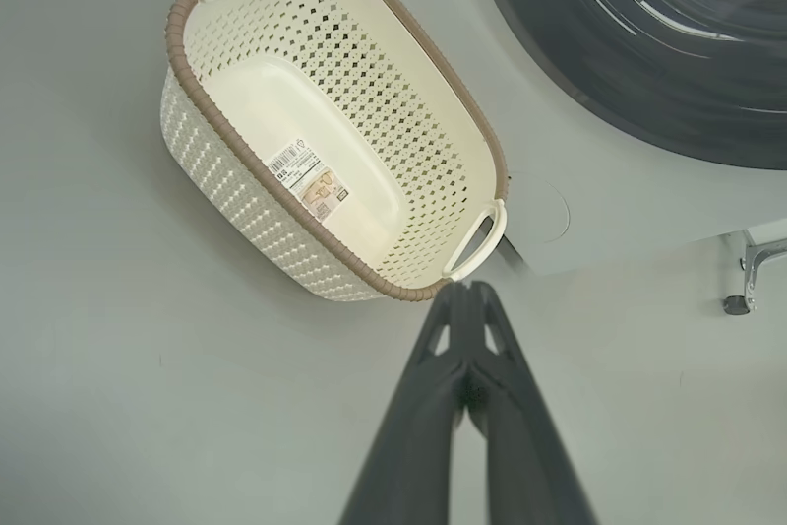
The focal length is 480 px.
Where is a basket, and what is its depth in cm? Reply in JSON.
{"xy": [332, 139], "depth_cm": 52.2}
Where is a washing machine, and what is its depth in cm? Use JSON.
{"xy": [777, 60], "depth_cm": 35.9}
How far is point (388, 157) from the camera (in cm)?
54.1
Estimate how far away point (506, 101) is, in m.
0.503
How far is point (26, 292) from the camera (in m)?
0.328
